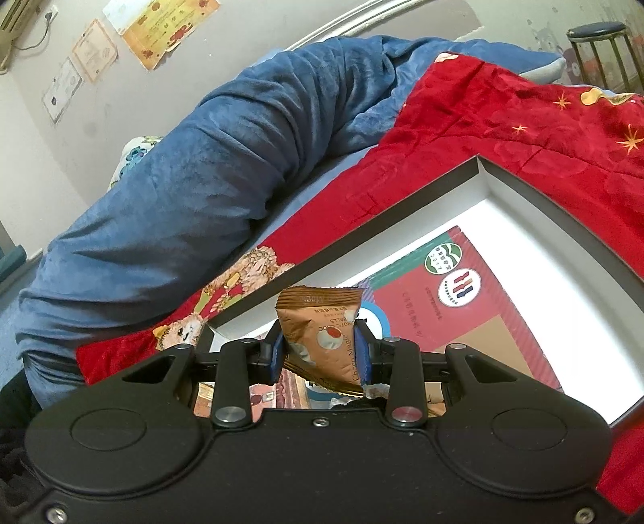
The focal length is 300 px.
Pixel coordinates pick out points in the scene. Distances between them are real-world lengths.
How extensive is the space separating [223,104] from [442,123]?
1.308ft

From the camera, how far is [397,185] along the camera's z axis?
35.7 centimetres

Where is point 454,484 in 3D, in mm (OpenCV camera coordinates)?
(22, 38, 35)

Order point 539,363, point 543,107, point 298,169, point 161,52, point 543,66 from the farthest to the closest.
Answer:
point 161,52
point 298,169
point 543,66
point 543,107
point 539,363

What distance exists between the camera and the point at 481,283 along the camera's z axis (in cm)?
17.3

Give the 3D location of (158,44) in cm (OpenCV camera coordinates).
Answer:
(-62.4, -80.6, 82.5)

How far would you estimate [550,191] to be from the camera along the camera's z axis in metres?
0.183

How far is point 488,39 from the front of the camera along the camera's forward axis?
0.796 metres

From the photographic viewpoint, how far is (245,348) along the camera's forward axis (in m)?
0.093

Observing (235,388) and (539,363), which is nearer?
(235,388)

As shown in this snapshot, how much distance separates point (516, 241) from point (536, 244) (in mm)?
16

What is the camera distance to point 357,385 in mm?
128

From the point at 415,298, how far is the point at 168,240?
18.20 inches

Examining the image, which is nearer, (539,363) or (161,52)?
(539,363)

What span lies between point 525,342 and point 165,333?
0.512 meters

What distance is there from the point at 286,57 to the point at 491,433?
0.660 m

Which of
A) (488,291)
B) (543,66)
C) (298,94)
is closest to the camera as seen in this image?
(488,291)

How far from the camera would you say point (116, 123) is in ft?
3.159

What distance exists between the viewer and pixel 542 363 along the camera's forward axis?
0.361ft

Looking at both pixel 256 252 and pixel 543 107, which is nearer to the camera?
pixel 543 107

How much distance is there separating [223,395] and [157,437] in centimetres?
2.2

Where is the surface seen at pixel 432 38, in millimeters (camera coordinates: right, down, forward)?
(255, -487, 516)

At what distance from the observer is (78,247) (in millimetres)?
481
